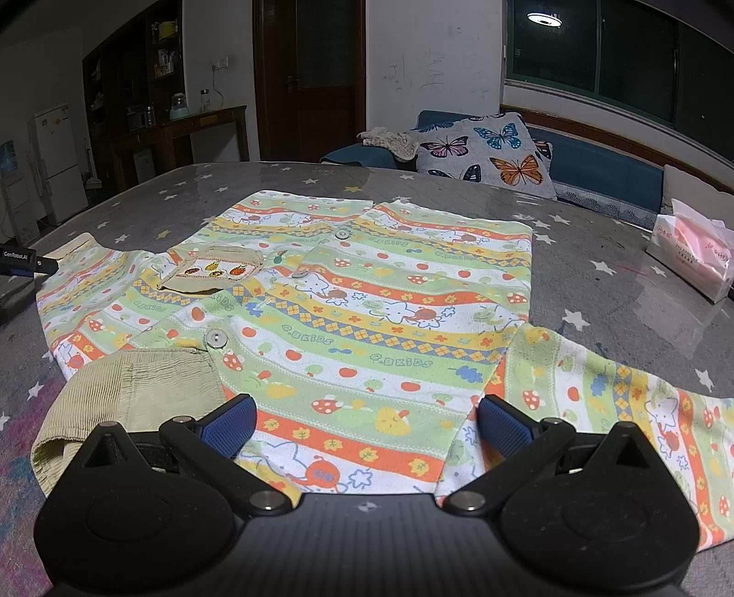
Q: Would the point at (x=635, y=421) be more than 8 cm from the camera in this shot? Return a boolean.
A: true
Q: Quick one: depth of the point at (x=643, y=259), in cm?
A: About 30.8 cm from the camera.
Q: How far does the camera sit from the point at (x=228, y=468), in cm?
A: Approximately 6.4 cm.
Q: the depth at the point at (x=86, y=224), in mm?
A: The camera is 425 mm from the point at (x=86, y=224).
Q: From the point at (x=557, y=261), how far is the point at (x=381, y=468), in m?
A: My estimate is 0.263 m.
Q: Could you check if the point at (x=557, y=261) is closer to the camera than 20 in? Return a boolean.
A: true
